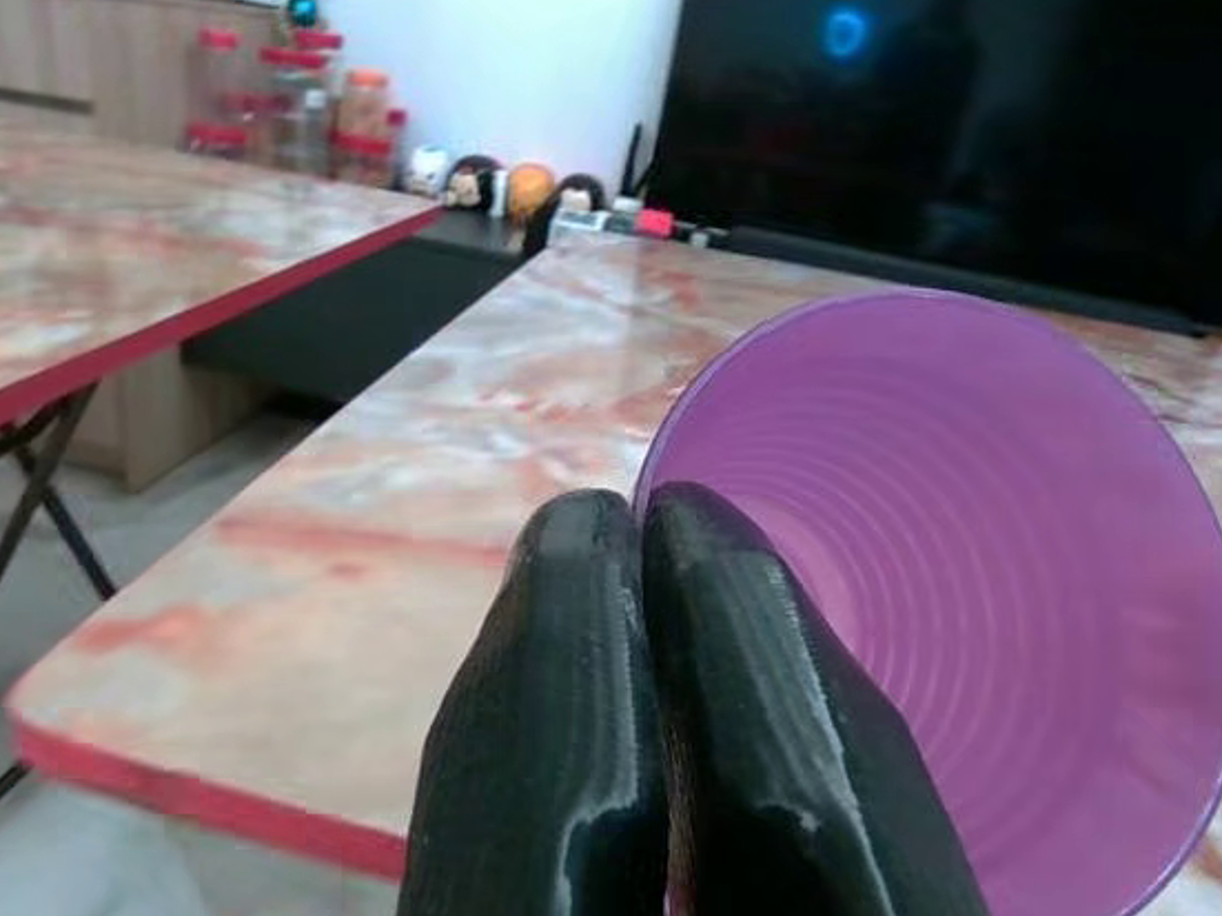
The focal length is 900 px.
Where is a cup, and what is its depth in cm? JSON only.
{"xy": [974, 591], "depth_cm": 13.9}
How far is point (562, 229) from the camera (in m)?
1.486
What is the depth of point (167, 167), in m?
0.987
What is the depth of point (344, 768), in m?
0.245
